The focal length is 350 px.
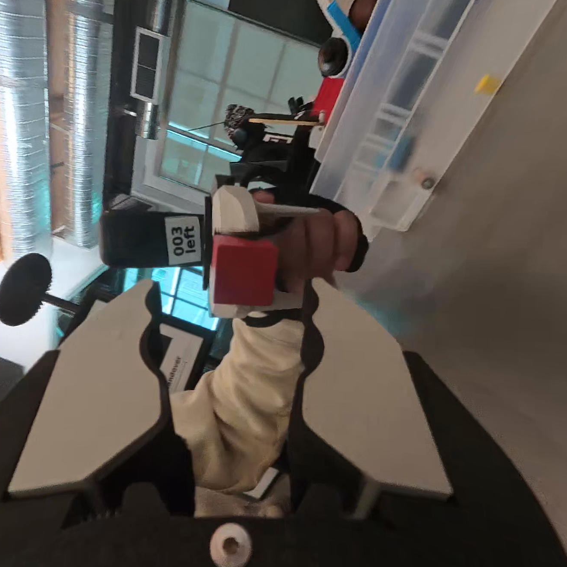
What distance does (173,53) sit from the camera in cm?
463.4

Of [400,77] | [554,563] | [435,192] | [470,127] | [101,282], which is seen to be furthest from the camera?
[101,282]

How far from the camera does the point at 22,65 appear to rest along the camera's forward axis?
229.2 centimetres

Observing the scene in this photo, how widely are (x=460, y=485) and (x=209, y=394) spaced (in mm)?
420

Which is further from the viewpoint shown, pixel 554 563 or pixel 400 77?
pixel 400 77

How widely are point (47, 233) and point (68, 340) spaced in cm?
383.0

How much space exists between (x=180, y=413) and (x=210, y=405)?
0.141ft

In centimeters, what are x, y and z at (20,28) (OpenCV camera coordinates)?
(-176.6, -168.4, 219.9)

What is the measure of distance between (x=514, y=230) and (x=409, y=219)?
0.146 m

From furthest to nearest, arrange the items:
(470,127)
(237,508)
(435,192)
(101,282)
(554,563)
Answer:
(101,282) > (237,508) > (435,192) > (470,127) > (554,563)

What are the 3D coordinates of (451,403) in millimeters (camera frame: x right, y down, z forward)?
(36, 27, 81)

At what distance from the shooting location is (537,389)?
0.155m

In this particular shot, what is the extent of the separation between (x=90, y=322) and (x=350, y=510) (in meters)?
0.080

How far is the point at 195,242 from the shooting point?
29.0 cm

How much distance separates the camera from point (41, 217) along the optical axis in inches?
116.82

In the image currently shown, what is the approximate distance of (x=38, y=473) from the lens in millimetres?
54

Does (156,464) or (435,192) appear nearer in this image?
(156,464)

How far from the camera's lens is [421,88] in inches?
11.67

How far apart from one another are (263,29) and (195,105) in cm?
123.2

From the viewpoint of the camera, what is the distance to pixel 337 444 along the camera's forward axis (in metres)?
0.068

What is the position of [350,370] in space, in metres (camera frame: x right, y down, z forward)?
(0.015, 0.022, 0.086)

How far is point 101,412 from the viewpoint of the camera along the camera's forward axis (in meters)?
0.066

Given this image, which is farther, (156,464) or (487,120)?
(487,120)
